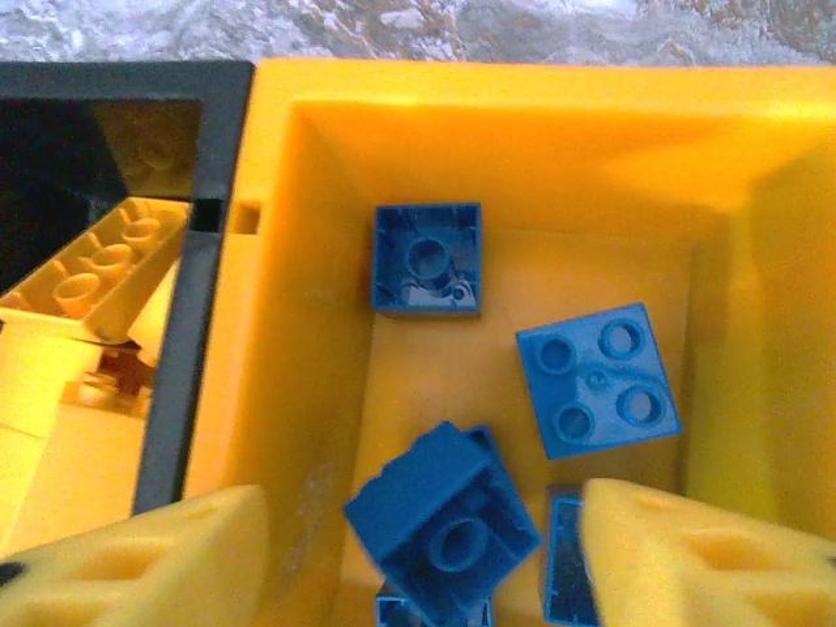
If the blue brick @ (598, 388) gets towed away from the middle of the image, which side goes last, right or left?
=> left
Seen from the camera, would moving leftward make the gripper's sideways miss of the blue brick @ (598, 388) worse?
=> yes
